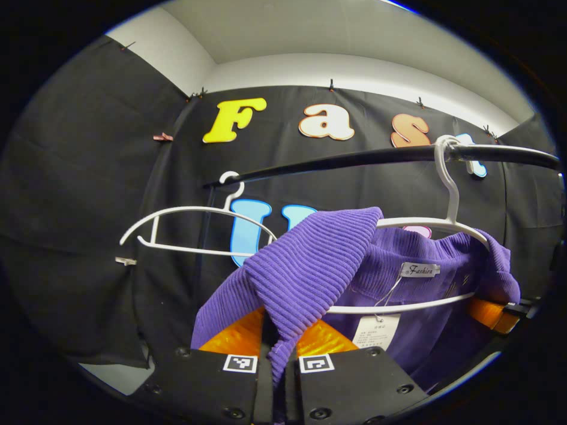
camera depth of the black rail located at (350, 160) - 19.4 centimetres.
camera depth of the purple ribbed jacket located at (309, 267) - 11.0 centimetres.
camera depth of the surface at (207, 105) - 90.4 centimetres.
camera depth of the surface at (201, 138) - 84.2 centimetres.
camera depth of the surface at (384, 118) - 68.9 centimetres.
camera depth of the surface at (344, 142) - 69.9 centimetres.
